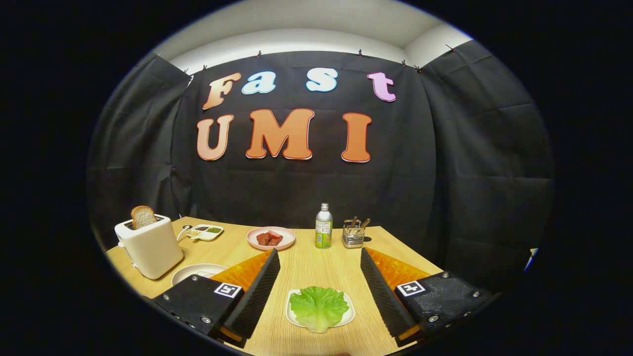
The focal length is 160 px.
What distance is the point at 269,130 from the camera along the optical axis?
32.38 inches

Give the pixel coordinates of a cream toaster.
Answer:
(150, 244)

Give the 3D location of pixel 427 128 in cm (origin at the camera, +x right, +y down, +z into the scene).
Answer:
(60.6, -36.4, 72.9)

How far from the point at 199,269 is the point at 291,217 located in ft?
2.03

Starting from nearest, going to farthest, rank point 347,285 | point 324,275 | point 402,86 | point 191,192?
point 347,285
point 324,275
point 402,86
point 191,192

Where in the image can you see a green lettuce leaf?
[319,307]

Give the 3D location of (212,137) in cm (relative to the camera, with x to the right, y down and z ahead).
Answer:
(-69.4, -34.5, 83.4)

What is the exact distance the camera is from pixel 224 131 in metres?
0.83

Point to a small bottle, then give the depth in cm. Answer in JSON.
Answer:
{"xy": [323, 227], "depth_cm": 57.0}

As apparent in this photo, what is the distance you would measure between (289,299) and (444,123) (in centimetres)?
109.8

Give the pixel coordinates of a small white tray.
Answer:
[348,316]

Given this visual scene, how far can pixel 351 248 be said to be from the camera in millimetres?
597

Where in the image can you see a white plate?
[193,270]

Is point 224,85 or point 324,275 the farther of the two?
point 224,85

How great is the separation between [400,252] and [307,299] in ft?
1.35

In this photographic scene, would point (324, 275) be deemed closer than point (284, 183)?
Yes

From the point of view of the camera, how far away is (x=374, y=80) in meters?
0.78

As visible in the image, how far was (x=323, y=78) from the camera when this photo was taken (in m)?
0.79

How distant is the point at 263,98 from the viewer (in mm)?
805

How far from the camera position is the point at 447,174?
2.169 ft

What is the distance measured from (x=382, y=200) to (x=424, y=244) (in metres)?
0.43

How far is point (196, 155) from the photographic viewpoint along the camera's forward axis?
2.791 feet
